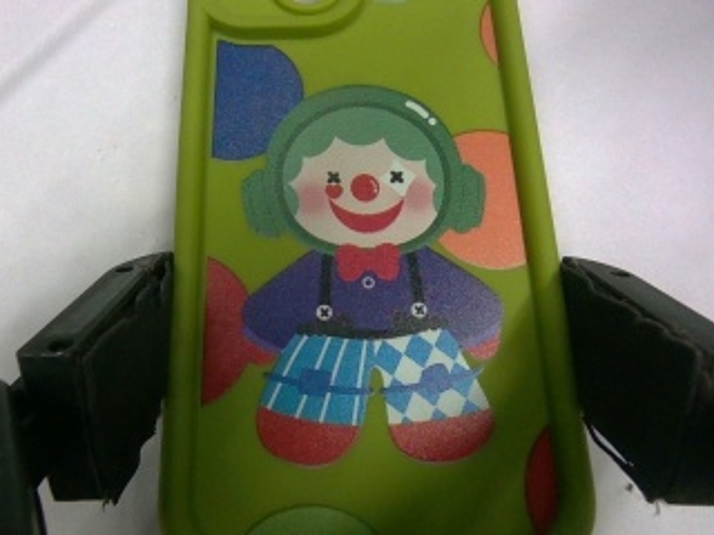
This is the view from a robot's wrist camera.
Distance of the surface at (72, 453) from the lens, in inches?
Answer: 2.4 in
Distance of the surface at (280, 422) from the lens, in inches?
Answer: 3.1 in
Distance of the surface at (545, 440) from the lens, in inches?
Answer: 3.3 in
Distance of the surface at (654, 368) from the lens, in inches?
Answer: 2.7 in
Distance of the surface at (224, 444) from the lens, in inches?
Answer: 3.1 in
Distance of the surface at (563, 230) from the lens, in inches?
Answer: 4.4 in
